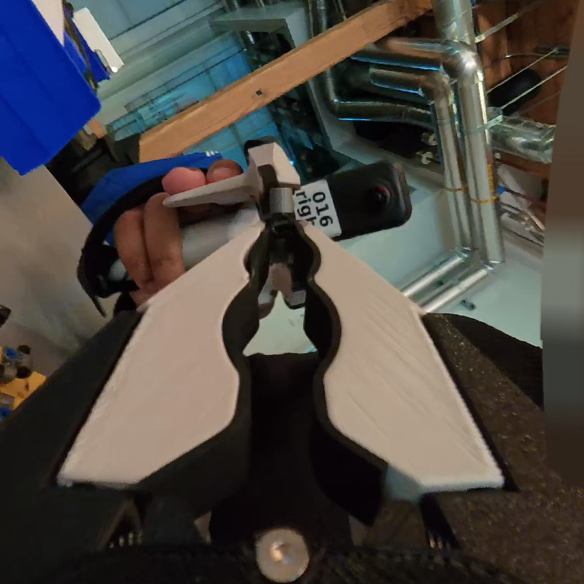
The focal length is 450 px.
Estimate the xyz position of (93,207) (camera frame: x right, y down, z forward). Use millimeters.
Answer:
(-816, -361, 1828)

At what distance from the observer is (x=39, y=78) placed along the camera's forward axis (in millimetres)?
281

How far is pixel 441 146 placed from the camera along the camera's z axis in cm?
296.4

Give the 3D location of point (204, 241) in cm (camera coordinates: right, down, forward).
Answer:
(-4.9, -3.0, 25.3)

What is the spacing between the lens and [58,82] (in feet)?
0.938

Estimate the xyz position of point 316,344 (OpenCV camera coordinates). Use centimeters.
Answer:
(0.6, 1.2, 10.9)

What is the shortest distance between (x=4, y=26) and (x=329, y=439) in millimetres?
320

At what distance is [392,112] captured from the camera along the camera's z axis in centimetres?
360.0

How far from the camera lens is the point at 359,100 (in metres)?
4.050

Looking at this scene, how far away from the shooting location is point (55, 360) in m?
0.274

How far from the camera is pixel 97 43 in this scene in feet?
7.111

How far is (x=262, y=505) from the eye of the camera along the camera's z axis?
334 millimetres

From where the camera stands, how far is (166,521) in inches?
2.34

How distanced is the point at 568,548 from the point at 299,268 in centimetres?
8.8

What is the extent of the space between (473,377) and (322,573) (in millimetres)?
44
